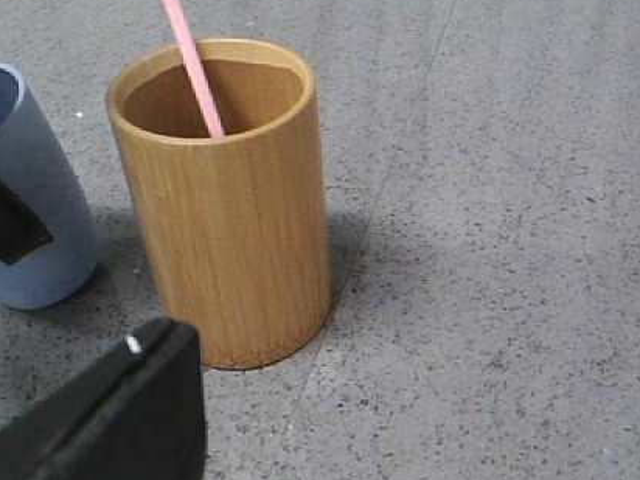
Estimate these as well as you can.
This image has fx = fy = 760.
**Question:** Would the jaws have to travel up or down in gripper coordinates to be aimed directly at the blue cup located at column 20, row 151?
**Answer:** down

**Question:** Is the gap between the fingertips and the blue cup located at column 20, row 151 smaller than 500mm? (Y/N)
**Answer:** Y

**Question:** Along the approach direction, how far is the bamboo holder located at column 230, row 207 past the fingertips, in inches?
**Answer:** 6.9in

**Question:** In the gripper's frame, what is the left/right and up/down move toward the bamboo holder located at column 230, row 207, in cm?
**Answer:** 7.6cm to the left, 5.2cm down

